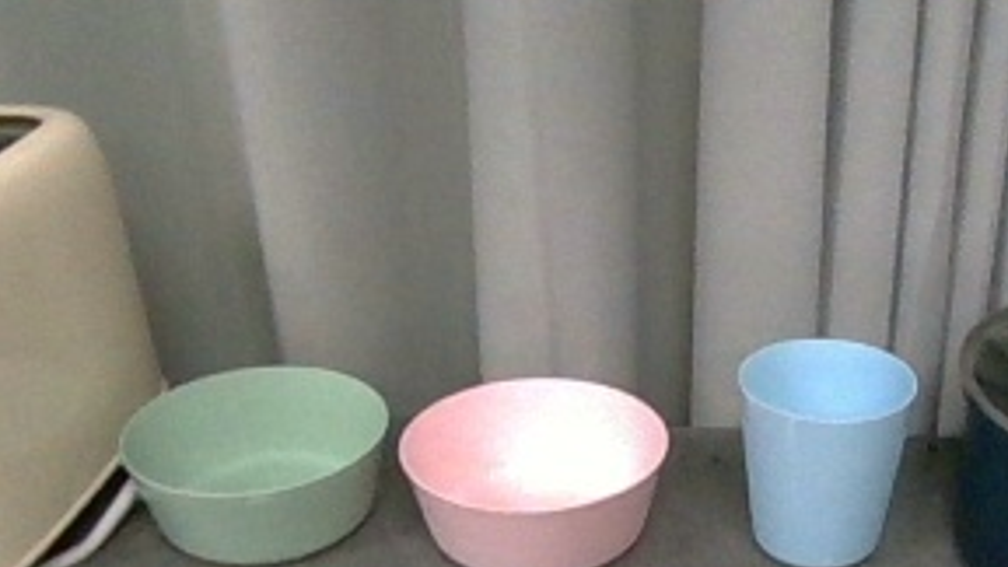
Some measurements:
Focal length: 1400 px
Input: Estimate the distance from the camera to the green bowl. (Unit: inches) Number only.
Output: 26.6
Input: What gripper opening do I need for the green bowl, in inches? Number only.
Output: 4.4
